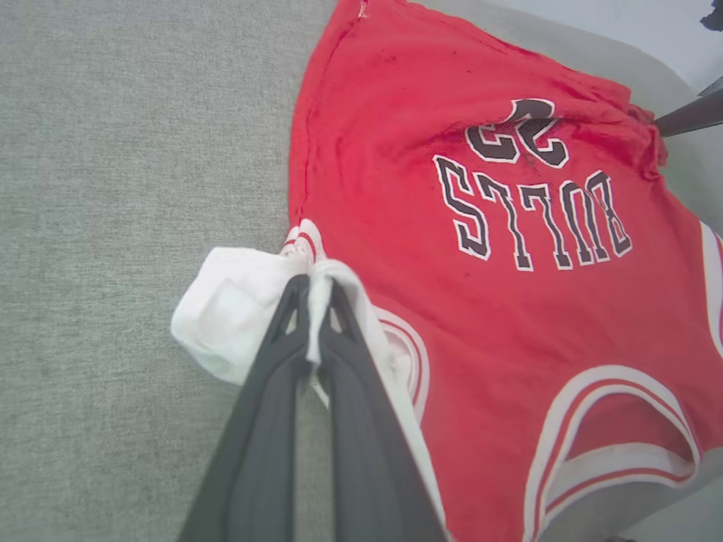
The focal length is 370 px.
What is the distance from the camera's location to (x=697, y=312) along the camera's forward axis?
0.274 meters

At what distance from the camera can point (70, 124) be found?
166 mm

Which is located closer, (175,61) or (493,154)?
(175,61)

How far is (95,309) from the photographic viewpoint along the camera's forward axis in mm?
142

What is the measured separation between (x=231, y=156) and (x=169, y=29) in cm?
10.7

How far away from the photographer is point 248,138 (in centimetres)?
19.9

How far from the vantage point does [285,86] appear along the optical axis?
8.90 inches

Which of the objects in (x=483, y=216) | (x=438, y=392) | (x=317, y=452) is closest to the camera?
(x=317, y=452)

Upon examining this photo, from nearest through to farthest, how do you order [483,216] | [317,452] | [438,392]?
[317,452] < [438,392] < [483,216]

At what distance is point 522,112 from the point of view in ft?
0.897

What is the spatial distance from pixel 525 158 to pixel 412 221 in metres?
0.122

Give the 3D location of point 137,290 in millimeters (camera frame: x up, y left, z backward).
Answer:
(-8, 96, -150)

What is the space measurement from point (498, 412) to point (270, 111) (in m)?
0.202

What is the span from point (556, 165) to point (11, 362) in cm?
33.5

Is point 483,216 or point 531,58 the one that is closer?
point 483,216

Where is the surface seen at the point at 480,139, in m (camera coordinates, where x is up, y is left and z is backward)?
(0.091, -0.082, -0.261)

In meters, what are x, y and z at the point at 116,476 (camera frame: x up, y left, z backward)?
(-0.076, 0.089, -0.127)

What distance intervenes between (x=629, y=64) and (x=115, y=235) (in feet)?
1.891

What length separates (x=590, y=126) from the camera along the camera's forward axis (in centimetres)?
30.8

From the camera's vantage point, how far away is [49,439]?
12.3cm

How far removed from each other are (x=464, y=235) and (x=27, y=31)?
276 mm

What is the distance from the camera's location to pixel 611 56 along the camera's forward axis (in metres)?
0.444

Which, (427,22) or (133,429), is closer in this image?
(133,429)
